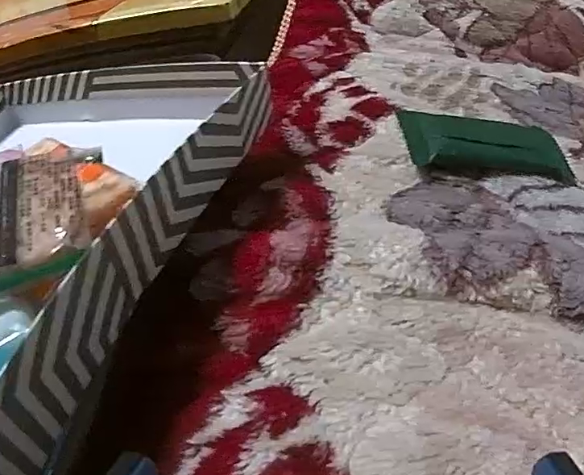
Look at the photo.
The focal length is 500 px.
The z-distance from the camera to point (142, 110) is 12 inches.
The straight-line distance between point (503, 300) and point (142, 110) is 9 inches.
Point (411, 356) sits 7 inches from the camera.
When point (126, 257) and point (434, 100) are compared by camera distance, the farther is point (434, 100).
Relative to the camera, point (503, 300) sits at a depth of 7 inches.
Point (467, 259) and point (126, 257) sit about 5 inches from each other.
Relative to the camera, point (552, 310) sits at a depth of 7 inches.
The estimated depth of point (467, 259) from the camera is 7 inches.
